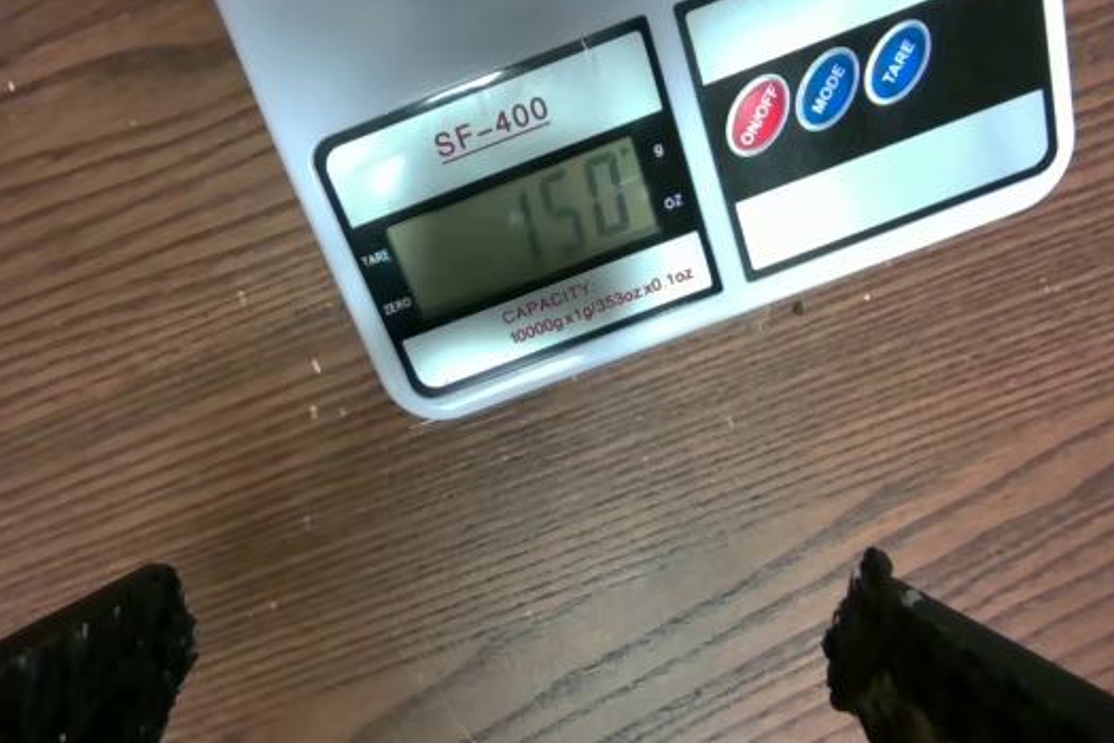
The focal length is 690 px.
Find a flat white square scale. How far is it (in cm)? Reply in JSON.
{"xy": [480, 41], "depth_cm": 12.8}
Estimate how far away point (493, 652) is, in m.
0.17
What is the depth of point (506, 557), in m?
0.17
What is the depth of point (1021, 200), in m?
0.14
